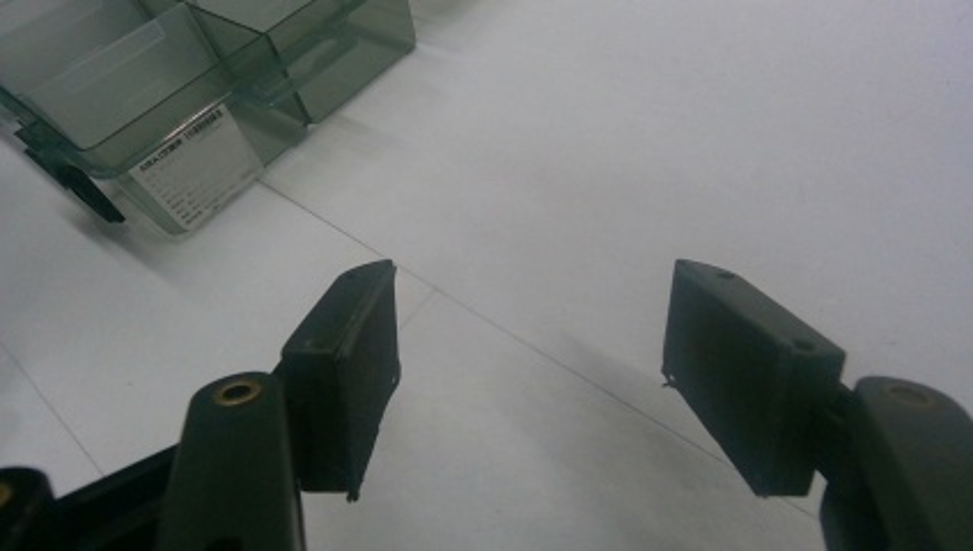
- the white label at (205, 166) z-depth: 6.4 in
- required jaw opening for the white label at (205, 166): 1.3 in
